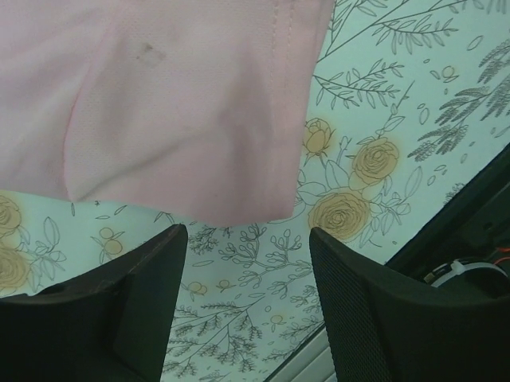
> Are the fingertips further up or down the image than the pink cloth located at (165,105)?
Down
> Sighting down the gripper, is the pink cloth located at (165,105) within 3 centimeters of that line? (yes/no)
No
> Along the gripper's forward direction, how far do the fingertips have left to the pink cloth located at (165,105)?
Approximately 0.049 meters
